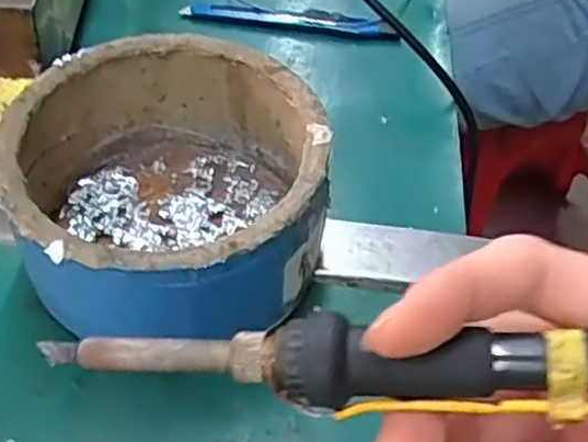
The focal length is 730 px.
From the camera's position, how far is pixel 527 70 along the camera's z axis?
0.817m

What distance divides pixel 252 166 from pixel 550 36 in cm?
59.4

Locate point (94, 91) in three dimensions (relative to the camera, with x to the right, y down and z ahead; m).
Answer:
(-0.084, -0.055, 0.307)

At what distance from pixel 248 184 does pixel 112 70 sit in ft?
0.255

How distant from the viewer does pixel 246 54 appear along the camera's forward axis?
0.300m

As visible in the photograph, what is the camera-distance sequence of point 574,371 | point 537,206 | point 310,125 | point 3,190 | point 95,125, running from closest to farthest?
1. point 574,371
2. point 3,190
3. point 310,125
4. point 95,125
5. point 537,206

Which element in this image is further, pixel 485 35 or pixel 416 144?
pixel 485 35

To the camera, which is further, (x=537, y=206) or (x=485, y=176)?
(x=537, y=206)

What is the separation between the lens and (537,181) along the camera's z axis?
4.635 ft

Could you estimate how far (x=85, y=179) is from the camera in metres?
0.326

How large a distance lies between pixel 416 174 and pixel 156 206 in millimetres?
125

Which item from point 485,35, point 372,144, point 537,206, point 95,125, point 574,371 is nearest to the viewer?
point 574,371

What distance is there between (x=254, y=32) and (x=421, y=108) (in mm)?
111

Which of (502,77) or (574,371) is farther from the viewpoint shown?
(502,77)

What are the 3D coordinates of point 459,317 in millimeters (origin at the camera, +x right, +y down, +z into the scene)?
(37, 22, 166)

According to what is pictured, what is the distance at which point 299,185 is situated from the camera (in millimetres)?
256

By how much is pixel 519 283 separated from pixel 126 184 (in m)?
0.202

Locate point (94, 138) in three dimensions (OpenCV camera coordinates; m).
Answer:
(-0.089, -0.037, 0.325)

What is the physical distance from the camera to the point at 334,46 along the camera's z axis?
0.422 meters

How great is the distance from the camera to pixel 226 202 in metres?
0.325

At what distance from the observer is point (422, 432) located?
0.174 metres

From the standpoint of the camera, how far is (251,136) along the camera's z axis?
1.090ft

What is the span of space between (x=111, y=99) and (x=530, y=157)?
94.4 centimetres
